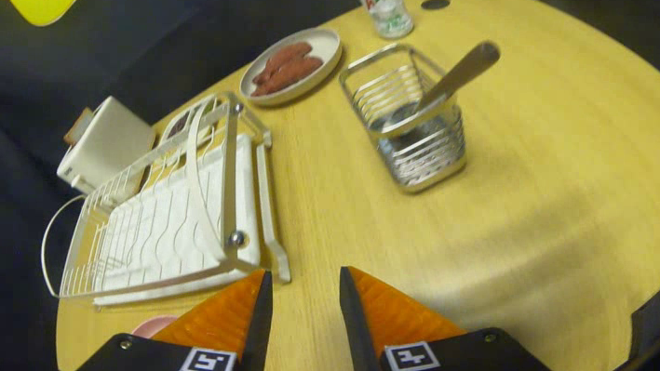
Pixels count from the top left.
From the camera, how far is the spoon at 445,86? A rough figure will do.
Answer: 16 centimeters
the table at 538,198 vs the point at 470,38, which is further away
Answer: the point at 470,38
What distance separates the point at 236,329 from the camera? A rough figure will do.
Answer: 9 centimeters
